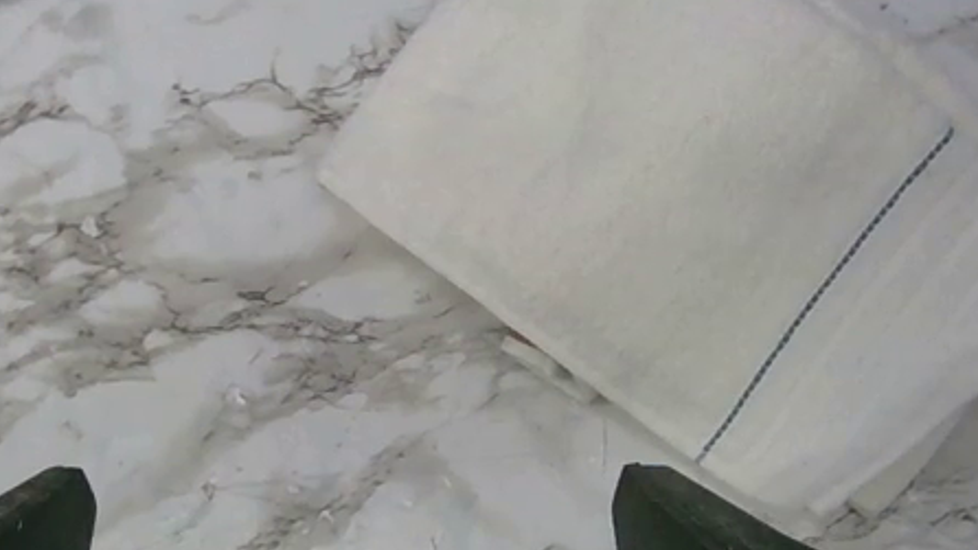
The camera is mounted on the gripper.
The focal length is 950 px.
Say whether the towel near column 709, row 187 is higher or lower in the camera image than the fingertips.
In the camera image, the towel near column 709, row 187 appears higher than the fingertips.

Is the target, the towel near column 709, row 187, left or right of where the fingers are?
Right, that's it.

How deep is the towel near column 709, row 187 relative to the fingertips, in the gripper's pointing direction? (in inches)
Looks like 7.8 inches.

